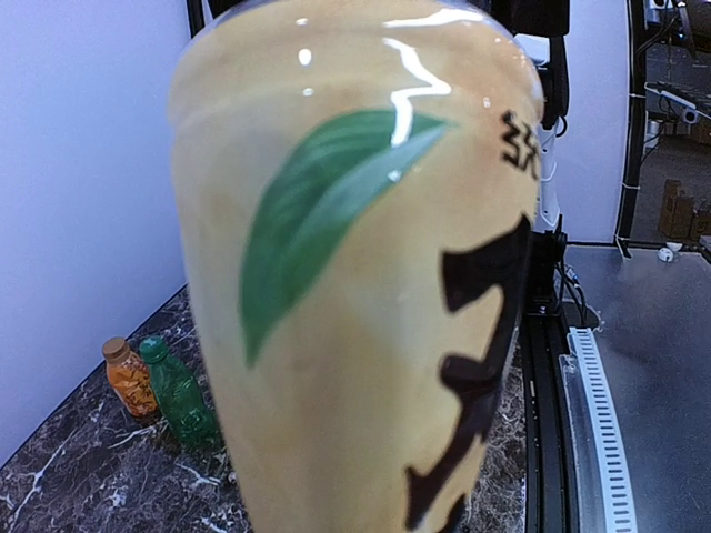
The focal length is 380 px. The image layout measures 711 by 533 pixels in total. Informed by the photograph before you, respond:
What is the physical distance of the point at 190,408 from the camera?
16.23 inches

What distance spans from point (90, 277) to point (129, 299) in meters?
0.113

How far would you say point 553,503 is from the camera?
0.996 feet

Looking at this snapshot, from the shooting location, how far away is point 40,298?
50.5 cm

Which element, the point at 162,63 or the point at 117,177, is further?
the point at 162,63

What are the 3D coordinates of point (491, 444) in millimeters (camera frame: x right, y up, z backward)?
(170, -206, -390)

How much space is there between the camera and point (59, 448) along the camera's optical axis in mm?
417

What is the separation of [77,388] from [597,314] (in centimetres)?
94.4

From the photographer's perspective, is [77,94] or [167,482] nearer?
[167,482]

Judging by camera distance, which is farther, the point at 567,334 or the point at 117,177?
the point at 117,177

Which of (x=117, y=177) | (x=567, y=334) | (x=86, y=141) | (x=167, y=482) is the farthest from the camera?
(x=117, y=177)

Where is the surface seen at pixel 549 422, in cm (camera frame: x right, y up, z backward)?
(25.1, -19.1, -39.9)

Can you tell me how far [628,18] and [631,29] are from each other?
0.084 feet

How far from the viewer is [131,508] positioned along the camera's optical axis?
345 millimetres

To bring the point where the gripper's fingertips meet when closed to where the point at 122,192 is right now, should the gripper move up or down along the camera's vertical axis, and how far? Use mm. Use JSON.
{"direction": "up", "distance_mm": 208}

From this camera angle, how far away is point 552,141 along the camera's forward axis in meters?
0.442

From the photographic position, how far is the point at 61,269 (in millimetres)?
548

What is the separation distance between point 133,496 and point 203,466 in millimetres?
103

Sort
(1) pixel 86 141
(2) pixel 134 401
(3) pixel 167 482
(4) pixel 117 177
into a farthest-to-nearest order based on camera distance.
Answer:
(4) pixel 117 177 → (1) pixel 86 141 → (2) pixel 134 401 → (3) pixel 167 482

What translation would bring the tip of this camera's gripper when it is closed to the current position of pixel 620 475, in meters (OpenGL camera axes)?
(0.304, -0.178, -0.212)

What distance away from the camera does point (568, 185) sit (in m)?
0.750

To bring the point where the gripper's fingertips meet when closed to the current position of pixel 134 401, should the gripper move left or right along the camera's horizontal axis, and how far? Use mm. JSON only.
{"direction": "left", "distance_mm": 304}

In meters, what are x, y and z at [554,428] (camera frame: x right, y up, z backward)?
(0.255, -0.196, -0.390)

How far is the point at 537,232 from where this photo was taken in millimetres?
564

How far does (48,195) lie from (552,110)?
2.570 ft

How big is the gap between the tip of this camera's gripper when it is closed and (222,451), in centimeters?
41.1

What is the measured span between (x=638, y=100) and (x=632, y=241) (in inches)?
13.39
